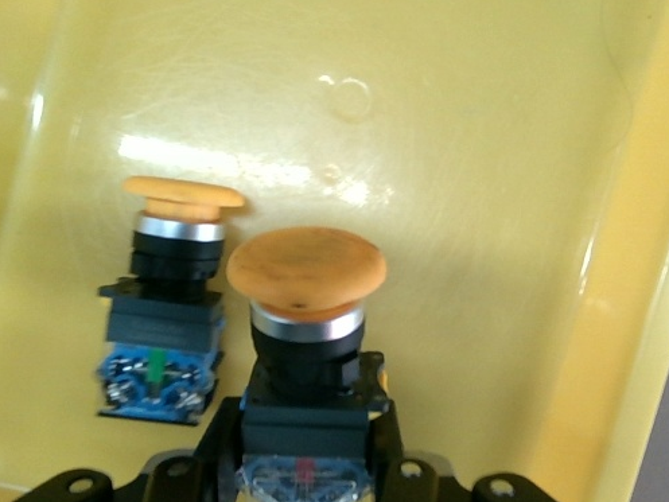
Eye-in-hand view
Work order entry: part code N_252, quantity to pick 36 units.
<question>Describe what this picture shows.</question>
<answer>Two push button switches with orange mushroom caps are in a yellow plastic bin, and the nearer one is between the black fingers of a gripper.</answer>
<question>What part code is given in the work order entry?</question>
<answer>The part code is N_252.</answer>
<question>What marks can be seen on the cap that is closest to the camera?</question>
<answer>It has dark smudges and a small dark spot near its front edge.</answer>
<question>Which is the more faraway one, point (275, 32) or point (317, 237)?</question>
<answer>Point (275, 32)</answer>
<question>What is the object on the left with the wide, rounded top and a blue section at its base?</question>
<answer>It is a mushroom-head push button switch.</answer>
